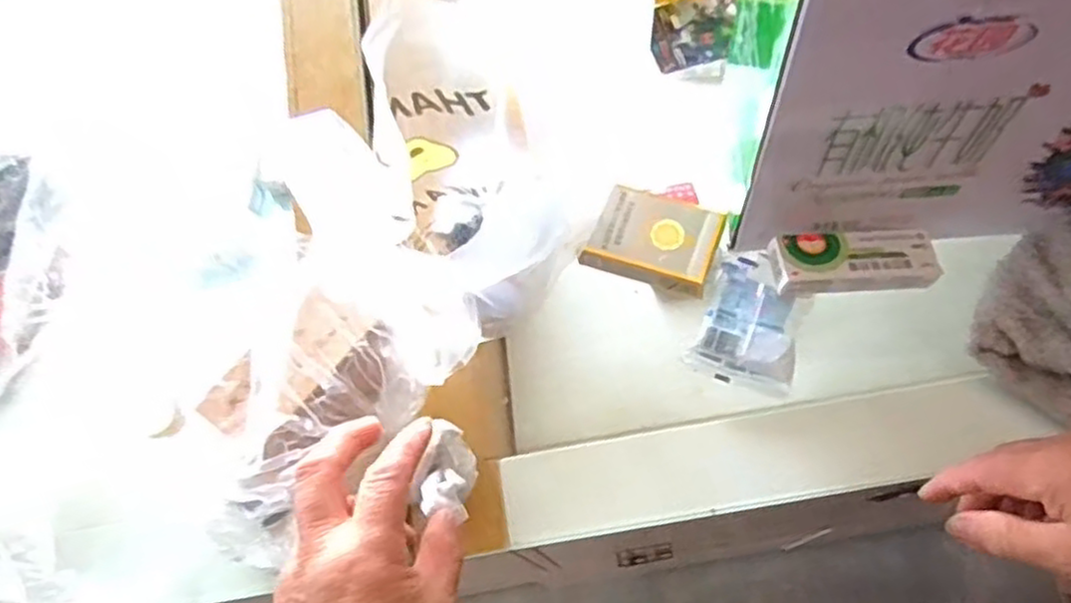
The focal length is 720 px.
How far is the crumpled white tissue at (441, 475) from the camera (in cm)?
40.3
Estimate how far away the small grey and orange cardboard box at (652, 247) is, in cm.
47.8
